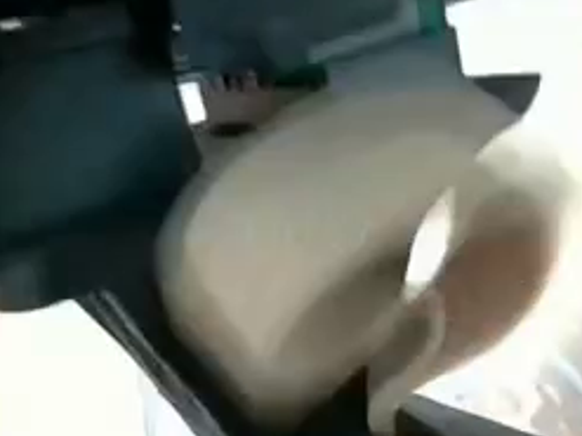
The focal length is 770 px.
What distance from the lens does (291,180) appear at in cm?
9.1

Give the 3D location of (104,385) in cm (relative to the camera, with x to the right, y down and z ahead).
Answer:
(-5.3, 4.8, 21.4)

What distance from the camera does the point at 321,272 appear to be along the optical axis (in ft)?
0.297

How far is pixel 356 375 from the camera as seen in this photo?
0.098 m

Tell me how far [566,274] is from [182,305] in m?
0.198

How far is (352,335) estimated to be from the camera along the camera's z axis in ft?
0.311

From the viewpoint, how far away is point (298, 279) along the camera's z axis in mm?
90

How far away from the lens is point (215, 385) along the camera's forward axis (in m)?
0.094

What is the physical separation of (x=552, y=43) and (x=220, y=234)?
0.280 meters

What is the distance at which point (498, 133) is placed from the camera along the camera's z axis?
3.66 inches

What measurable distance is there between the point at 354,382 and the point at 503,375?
0.146 meters

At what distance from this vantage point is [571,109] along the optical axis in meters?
0.307

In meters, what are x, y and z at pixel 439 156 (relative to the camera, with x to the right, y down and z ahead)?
(0.018, -0.007, 0.092)

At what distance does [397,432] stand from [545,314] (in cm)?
17.0

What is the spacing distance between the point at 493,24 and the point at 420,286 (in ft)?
0.863

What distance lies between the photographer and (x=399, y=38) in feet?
0.317

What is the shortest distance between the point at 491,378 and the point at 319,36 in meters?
0.165

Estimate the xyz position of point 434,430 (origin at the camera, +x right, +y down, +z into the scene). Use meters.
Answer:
(0.016, 0.024, 0.085)
